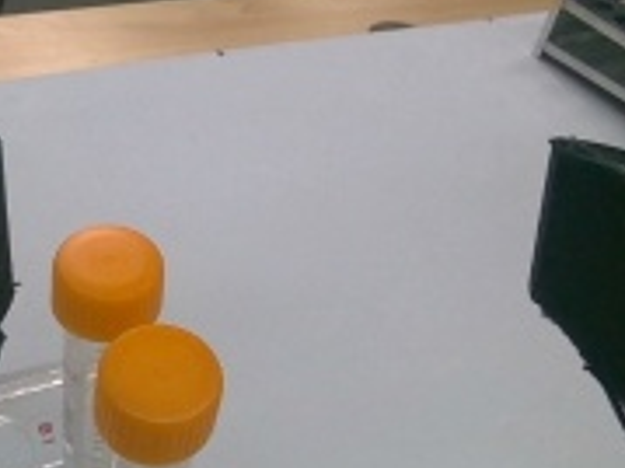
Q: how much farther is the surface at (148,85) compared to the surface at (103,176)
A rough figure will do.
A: 6 centimetres
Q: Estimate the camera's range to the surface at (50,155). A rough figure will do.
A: 33 centimetres
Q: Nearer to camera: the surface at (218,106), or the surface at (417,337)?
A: the surface at (417,337)
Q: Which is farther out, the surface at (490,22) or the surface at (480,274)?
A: the surface at (490,22)
